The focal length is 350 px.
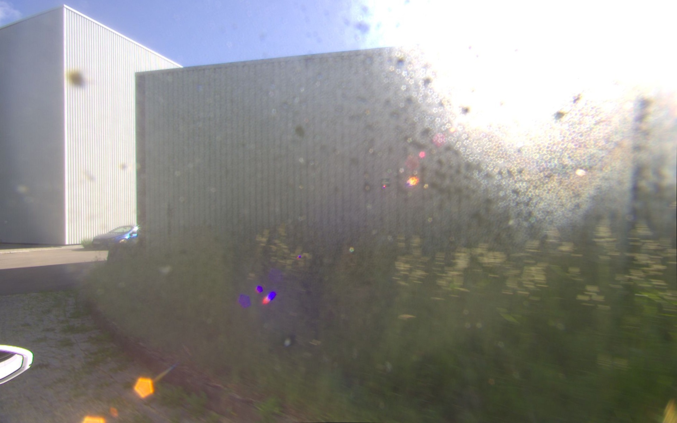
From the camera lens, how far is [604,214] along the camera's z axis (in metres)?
6.25

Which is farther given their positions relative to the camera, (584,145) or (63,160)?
(63,160)

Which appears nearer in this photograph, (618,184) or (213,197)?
(618,184)

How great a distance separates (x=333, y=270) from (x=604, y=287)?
3.19 meters

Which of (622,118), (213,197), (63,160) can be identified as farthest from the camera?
(63,160)

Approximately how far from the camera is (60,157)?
2185 centimetres

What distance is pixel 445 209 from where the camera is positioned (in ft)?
23.7

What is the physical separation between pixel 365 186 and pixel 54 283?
7904mm

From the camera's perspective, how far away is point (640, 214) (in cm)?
606

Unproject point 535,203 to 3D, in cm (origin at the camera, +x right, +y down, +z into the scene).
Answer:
(376, -27, 663)

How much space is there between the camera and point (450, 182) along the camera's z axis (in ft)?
23.5

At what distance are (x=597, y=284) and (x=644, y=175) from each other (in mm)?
4076

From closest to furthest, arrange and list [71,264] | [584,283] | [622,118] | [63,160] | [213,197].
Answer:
[584,283], [622,118], [213,197], [71,264], [63,160]

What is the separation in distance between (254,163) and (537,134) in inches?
251

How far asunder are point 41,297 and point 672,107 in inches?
475

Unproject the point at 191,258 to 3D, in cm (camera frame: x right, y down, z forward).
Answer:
(-218, 58, 513)

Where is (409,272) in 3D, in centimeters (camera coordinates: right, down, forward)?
(99, 73, 481)

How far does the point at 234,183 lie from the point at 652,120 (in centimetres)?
882

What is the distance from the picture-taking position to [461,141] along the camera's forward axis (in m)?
7.10

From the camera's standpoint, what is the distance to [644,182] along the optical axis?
6051mm

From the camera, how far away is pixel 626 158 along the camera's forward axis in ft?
20.1

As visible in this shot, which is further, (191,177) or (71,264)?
(71,264)

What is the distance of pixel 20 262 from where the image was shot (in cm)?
1251
